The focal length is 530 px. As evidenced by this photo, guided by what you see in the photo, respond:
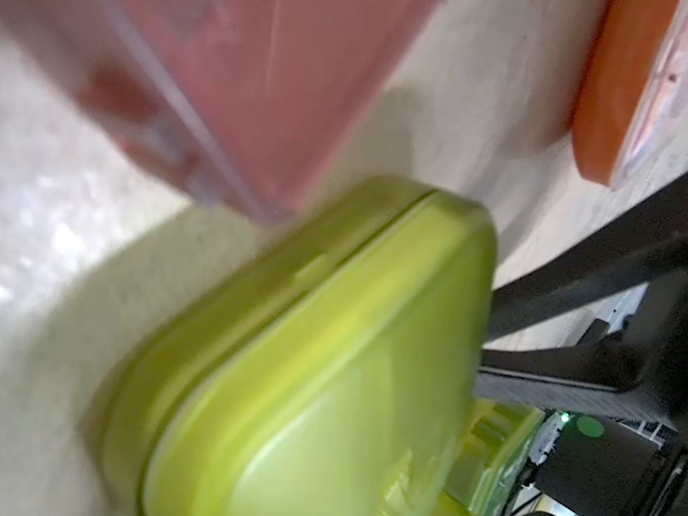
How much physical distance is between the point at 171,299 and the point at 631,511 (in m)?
0.356

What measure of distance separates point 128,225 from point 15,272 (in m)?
0.012

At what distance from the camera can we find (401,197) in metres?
0.088

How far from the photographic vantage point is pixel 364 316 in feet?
0.241

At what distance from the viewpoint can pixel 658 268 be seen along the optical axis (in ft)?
0.422

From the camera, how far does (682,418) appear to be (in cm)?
15.9

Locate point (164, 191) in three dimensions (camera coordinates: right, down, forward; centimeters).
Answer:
(-1.9, -0.6, 5.4)

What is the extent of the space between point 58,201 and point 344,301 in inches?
1.56

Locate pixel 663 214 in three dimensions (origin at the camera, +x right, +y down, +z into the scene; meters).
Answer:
(0.069, -0.008, 0.131)

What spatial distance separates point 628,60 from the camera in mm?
153

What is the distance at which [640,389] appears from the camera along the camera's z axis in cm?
14.6

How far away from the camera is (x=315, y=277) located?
0.075 metres

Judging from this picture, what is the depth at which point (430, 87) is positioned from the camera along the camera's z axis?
0.091 metres

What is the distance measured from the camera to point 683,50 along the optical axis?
6.61 inches

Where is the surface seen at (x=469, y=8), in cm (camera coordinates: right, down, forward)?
(1.8, -3.6, 9.0)
